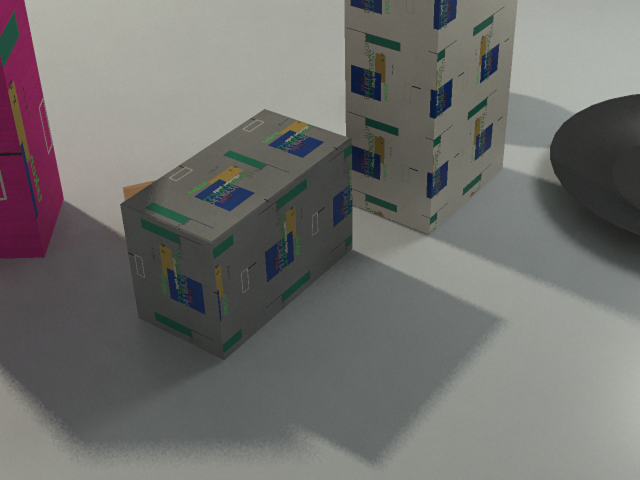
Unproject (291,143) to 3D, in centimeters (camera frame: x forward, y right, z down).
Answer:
(59.0, -1.6, -5.4)

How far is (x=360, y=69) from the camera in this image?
616 millimetres

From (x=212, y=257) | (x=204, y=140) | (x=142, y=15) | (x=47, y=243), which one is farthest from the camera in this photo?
(x=142, y=15)

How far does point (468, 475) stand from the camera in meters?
0.493

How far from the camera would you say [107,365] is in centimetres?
56.1

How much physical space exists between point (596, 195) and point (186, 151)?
278 mm

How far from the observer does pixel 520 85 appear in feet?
2.633

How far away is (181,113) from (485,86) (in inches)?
9.64

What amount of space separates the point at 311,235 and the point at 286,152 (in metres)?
0.049

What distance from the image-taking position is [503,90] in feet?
2.183

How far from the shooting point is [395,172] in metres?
0.640

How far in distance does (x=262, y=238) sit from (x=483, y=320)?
0.132m

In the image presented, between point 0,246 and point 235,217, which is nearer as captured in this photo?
point 235,217

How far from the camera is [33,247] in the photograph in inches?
24.98

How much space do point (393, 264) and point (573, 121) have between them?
187 millimetres

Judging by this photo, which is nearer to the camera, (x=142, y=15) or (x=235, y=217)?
(x=235, y=217)

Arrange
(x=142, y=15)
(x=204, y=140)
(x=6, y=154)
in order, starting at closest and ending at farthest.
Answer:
(x=6, y=154), (x=204, y=140), (x=142, y=15)

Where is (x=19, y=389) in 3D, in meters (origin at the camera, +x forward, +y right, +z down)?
(0.548, -0.155, 0.077)

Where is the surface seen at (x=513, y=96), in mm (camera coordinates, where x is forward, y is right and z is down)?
(789, 144, -107)

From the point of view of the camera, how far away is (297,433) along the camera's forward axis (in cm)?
51.8

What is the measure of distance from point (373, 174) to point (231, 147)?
10.4 centimetres

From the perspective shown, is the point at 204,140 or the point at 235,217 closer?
the point at 235,217

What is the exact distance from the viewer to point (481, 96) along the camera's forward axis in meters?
0.642
